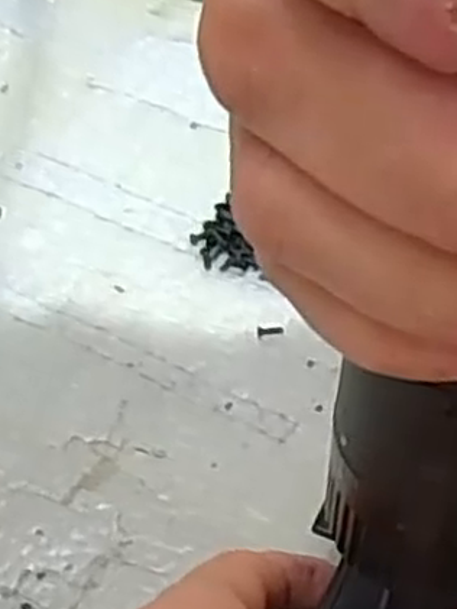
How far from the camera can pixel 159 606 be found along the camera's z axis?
18.4 centimetres

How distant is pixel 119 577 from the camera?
26.4cm

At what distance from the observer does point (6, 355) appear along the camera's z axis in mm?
316

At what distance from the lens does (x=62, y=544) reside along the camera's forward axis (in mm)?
270

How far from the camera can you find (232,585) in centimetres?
19.9

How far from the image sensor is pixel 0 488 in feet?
0.924

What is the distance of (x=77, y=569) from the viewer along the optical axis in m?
0.266
